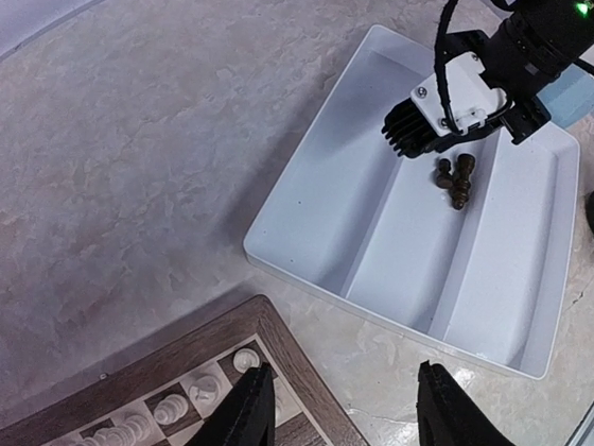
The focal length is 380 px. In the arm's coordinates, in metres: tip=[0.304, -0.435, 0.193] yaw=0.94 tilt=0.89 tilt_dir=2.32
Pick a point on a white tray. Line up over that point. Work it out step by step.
White tray: pixel (354, 223)
Where the gripper would land: (293, 365)
Offset right in the image ≈ 0.051 m
Offset up in the image ≈ 0.112 m
Image right, in the arm's axes = (cos(yaw), sin(yaw)) = (cos(0.94), sin(0.94)) = (0.590, 0.808)
Image up, in the arm's axes = (-sin(yaw), cos(yaw)) = (-0.808, 0.590)
Move = offset right · image right + offset up · image up = 0.051 · (0.590, 0.808) + 0.112 · (-0.808, 0.590) = (-0.060, 0.107) m
New position = tip + move = (0.304, -0.435) + (-0.060, 0.107) = (0.244, -0.328) m
Distance to move = √((-0.060)² + 0.107²) = 0.123 m
Lined up before the move (within 0.02 m)? 0.123 ≥ 0.02, so no
